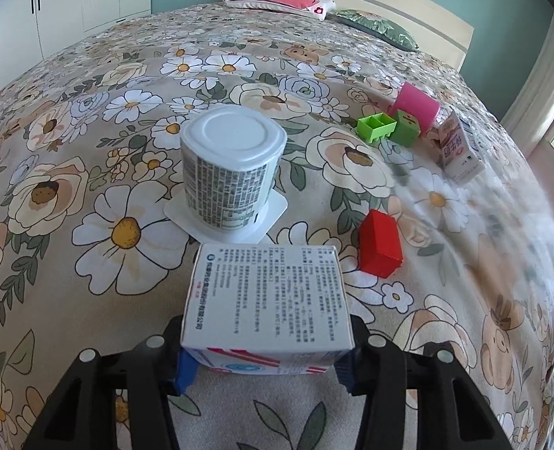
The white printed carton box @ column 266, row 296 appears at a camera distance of 8 cm.
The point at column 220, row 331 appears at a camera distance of 7 cm.
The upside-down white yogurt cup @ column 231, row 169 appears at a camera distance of 9 cm.
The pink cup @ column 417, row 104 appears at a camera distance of 23 cm.
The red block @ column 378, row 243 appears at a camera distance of 13 cm.
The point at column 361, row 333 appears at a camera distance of 8 cm.
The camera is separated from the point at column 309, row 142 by 21 cm.
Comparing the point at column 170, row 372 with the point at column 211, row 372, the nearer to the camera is the point at column 170, row 372.
